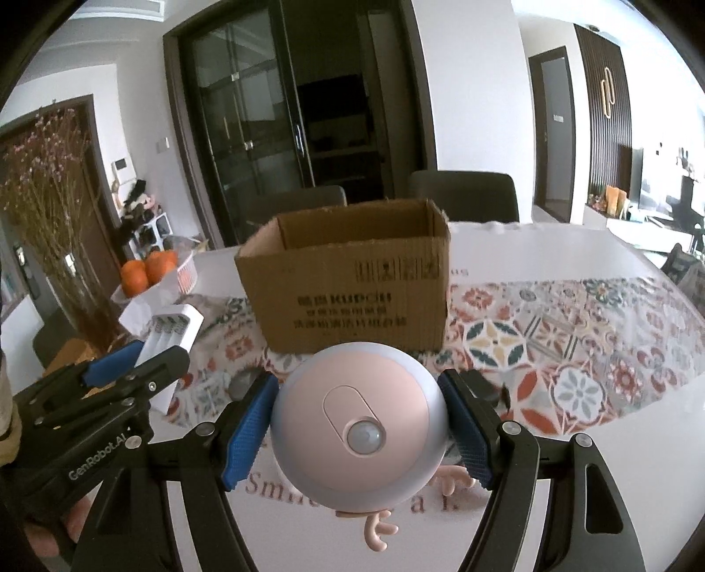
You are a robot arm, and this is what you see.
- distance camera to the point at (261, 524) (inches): 7.0
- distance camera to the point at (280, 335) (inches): 13.2
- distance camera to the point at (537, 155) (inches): 100.3
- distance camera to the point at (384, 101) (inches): 50.4
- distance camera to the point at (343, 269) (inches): 10.3
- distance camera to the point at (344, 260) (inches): 10.1
